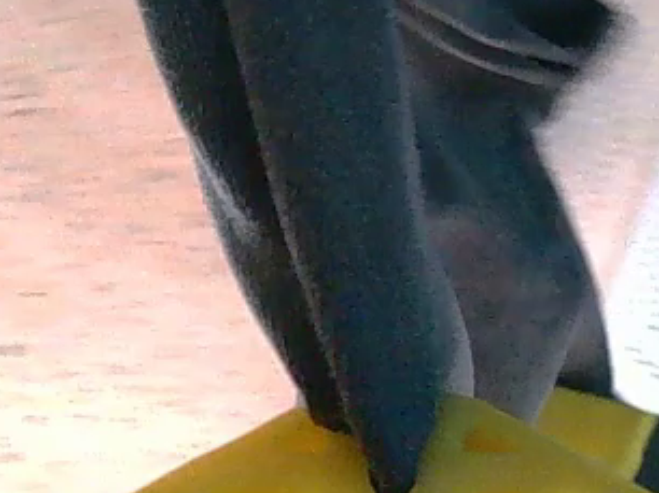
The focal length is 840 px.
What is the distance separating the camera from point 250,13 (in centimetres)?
9.1

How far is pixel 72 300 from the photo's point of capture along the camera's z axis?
0.227 meters

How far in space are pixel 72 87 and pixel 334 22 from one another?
11.5cm

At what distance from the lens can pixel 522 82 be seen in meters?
0.306

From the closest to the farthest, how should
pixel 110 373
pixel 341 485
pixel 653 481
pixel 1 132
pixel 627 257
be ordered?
pixel 341 485, pixel 1 132, pixel 653 481, pixel 110 373, pixel 627 257

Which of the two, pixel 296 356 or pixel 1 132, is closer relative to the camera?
pixel 296 356

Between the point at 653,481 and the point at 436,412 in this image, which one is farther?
the point at 653,481

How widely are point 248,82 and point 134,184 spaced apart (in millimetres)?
134

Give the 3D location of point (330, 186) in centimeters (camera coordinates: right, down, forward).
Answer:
(0.0, -0.7, 9.1)

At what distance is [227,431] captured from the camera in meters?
0.318

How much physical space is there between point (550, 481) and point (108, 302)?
7.17 inches

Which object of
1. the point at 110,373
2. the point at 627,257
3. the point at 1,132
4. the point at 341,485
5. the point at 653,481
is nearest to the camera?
the point at 341,485

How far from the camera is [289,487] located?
75 millimetres

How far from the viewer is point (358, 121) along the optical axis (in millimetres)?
93

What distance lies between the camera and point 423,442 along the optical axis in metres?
0.082

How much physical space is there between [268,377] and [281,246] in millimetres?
227

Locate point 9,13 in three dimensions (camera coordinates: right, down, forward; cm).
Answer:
(-6.6, -4.8, 17.1)

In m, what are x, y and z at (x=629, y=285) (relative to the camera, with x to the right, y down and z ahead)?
(0.205, 0.026, 0.566)

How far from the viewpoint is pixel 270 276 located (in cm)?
9.8

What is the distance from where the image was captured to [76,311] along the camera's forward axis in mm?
230

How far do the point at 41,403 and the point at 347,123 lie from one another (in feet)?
0.580

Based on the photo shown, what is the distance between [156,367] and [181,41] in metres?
0.185

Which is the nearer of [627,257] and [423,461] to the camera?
[423,461]
